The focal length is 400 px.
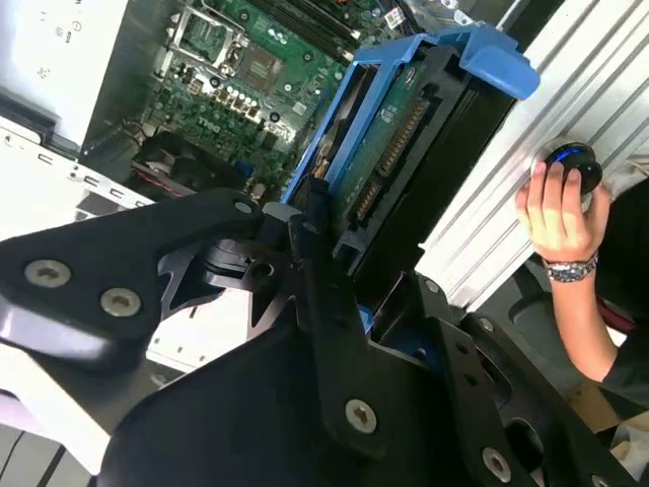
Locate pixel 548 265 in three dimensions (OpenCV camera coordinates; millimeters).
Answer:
(321, 34, 570)

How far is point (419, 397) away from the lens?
81mm

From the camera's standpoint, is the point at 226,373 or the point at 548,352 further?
the point at 548,352

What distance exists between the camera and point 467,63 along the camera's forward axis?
10.1 centimetres

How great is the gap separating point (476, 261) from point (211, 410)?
1.921ft

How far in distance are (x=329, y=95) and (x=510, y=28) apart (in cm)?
20.9

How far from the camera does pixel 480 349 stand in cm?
11.3

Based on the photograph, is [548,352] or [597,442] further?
[548,352]

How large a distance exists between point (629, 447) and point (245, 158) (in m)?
2.182

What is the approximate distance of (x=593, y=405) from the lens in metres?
1.917

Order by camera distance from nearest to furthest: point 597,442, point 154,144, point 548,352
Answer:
point 597,442 → point 154,144 → point 548,352

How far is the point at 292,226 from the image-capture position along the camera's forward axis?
0.382 ft

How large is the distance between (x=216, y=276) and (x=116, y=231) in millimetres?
34

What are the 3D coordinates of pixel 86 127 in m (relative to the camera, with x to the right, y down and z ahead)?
(-0.192, -0.093, 0.325)

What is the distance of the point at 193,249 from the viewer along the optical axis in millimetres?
94

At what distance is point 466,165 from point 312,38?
1.178ft

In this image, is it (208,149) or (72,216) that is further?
(72,216)

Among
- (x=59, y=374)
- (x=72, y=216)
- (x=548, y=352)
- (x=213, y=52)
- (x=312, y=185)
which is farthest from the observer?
(x=548, y=352)

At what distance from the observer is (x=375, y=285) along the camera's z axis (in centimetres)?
12.8

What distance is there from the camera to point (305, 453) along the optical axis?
0.062 m

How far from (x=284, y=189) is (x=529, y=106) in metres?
0.313

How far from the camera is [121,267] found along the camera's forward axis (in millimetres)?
74

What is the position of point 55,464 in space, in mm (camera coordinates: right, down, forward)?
(-781, 651, 1162)
